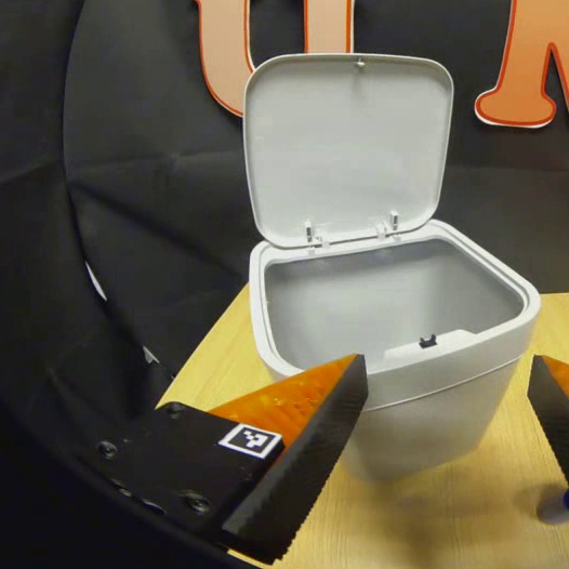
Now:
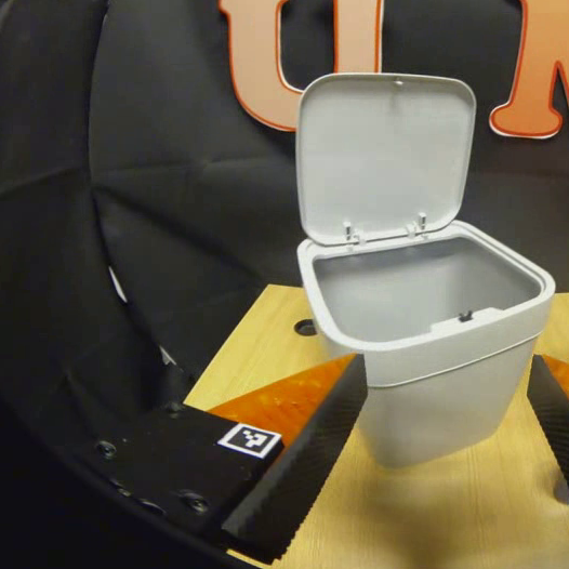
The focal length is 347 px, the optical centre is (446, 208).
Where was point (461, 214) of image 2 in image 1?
[439, 212]
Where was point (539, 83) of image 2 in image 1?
[530, 67]
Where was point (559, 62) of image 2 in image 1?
[553, 44]
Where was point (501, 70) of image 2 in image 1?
[488, 54]
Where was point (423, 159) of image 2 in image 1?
[393, 150]
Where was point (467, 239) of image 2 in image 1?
[445, 241]
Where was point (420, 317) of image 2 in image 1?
[393, 328]
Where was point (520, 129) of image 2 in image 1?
[509, 117]
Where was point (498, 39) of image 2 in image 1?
[484, 20]
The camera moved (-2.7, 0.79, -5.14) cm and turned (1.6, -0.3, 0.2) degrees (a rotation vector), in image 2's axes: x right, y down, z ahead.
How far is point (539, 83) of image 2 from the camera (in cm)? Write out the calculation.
Match in image 1: (530, 67)
Lens distortion: too large to triangulate
Estimated depth ≈ 51.7 cm
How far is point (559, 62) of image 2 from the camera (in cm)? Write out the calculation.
Match in image 1: (553, 44)
Lens distortion: too large to triangulate
Estimated depth ≈ 49.9 cm
